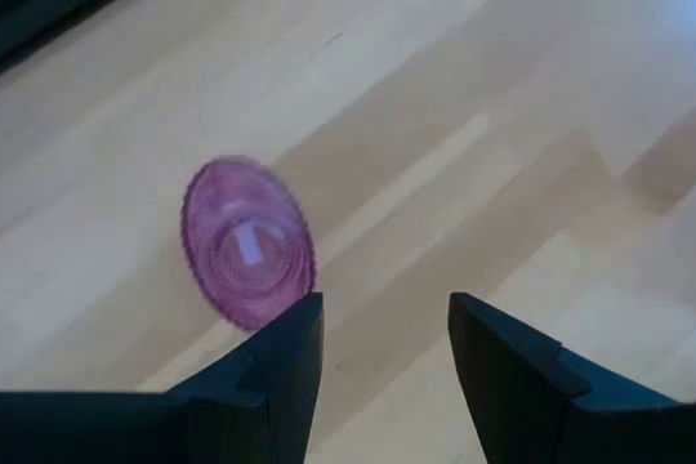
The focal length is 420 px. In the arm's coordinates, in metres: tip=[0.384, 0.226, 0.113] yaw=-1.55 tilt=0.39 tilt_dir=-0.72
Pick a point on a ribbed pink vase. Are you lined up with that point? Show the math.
Ribbed pink vase: pixel (246, 237)
Where the gripper would land: (307, 259)
Gap right in the picture ≈ -0.034 m
Gap up in the picture ≈ 0.018 m
Picture right, in the arm's axes = (cos(yaw), sin(yaw)) = (cos(-1.55), sin(-1.55)) = (0.021, -1.000)
Picture up, in the arm's axes = (-sin(yaw), cos(yaw)) = (1.000, 0.021)
Move = gap right × picture right + gap up × picture up = -0.034 × (0.021, -1.000) + 0.018 × (1.000, 0.021) = (0.017, 0.034) m
Goal = tip + move = (0.384, 0.226) + (0.017, 0.034) = (0.401, 0.260) m
Distance to move = √(0.017² + 0.034²) = 0.038 m
Lined up (within 0.02 m)? 0.038 ≥ 0.02, so no
